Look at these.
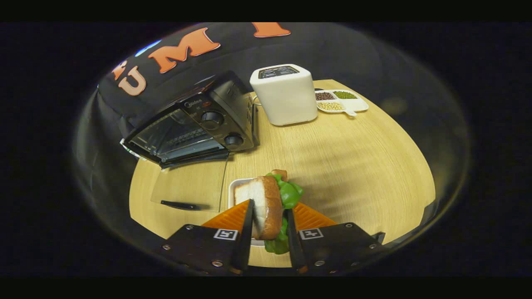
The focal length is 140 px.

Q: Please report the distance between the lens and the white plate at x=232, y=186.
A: roughly 20.9 centimeters
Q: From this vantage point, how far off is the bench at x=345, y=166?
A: roughly 21.6 centimeters
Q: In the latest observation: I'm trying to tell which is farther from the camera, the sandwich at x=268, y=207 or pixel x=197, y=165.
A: pixel x=197, y=165
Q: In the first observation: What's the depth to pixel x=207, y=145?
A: roughly 33.4 centimeters
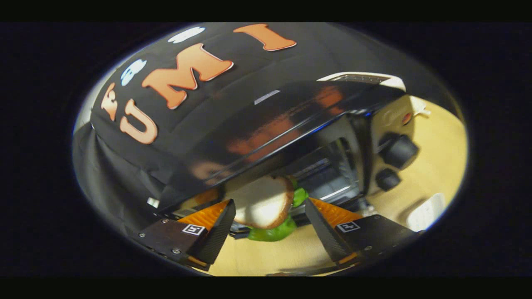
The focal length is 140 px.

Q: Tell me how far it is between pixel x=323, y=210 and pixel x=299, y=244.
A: roughly 12.6 centimeters
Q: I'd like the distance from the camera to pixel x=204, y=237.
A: roughly 6.7 centimeters
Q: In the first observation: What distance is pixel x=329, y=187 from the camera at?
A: roughly 20.6 centimeters
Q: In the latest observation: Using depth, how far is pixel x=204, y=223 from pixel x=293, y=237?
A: roughly 16.6 centimeters
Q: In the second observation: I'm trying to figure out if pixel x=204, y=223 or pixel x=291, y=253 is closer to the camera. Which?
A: pixel x=204, y=223
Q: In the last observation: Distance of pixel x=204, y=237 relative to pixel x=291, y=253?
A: roughly 17.8 centimeters
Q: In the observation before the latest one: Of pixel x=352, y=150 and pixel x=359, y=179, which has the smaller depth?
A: pixel x=359, y=179
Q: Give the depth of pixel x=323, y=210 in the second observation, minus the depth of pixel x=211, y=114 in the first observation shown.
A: -8.1 centimeters
